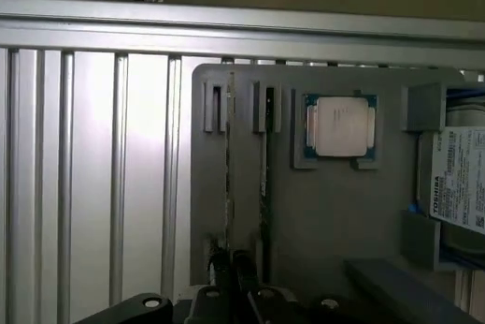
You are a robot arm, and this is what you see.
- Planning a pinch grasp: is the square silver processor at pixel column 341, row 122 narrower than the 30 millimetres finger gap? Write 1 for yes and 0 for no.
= 0
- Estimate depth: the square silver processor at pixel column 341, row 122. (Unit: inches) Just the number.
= 10
